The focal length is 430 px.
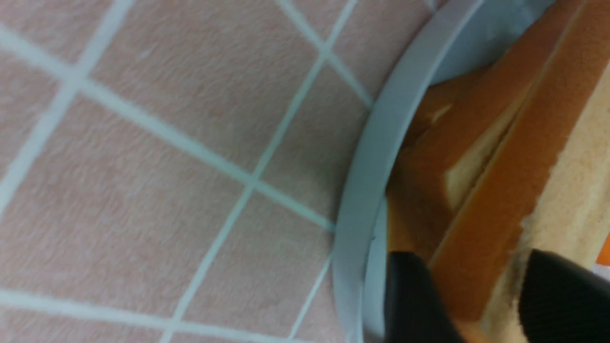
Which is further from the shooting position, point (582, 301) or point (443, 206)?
point (443, 206)

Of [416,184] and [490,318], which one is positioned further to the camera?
[416,184]

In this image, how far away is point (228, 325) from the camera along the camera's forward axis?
0.119 m

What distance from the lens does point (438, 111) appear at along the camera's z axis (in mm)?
130

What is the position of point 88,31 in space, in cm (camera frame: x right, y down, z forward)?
(-3.7, -2.5, 7.4)

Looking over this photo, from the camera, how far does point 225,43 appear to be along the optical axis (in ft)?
0.305

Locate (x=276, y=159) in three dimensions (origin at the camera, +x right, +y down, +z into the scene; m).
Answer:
(-0.008, -0.005, 0.113)

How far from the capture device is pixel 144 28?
0.080 metres

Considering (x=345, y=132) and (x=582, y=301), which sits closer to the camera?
(x=582, y=301)

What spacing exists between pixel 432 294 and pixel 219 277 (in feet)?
0.174

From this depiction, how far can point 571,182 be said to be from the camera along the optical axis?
11.3cm

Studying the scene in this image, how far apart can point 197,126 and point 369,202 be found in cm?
5.3

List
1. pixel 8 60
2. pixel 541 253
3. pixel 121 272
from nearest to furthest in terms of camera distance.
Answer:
pixel 8 60
pixel 121 272
pixel 541 253

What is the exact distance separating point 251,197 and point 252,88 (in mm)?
28

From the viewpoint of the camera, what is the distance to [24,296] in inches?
3.09

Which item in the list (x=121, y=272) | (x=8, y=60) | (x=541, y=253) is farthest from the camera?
(x=541, y=253)

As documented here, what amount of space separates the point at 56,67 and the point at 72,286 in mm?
42

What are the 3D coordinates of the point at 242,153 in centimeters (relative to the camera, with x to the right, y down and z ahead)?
(-1.6, -0.6, 10.5)

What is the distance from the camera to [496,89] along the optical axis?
0.420 feet

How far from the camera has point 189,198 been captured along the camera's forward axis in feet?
0.321

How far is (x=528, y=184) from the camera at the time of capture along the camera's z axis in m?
0.102

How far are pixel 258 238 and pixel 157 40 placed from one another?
0.187 ft

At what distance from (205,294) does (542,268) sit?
8.5 cm
